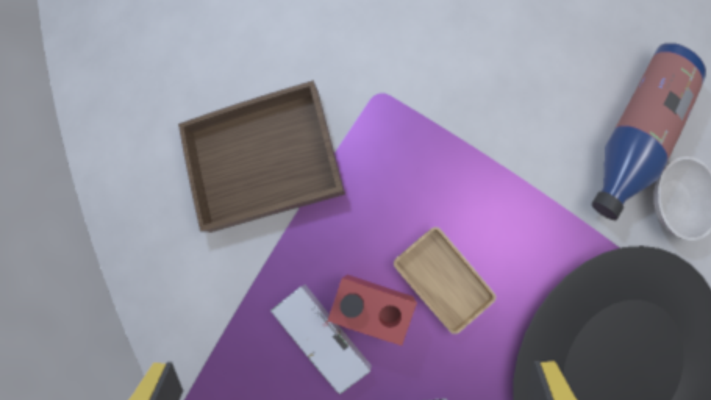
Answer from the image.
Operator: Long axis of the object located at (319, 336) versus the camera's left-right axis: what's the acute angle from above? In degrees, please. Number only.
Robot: 51
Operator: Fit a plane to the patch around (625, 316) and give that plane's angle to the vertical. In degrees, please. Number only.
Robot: 90
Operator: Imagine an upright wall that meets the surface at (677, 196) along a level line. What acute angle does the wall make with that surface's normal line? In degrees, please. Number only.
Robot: 0
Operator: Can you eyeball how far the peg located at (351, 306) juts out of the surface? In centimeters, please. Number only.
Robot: 1.5
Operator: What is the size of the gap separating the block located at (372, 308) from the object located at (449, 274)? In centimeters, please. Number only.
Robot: 0.5
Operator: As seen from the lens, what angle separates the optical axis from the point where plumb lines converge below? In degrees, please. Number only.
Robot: 7
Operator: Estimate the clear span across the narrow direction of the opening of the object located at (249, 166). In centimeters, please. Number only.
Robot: 9.8
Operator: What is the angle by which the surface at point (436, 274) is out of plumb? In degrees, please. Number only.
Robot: 90
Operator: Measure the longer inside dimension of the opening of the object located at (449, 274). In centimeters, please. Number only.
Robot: 8.4
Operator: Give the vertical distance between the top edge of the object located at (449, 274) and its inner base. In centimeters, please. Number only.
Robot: 1.4
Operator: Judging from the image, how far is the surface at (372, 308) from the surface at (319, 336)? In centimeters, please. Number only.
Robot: 6.6
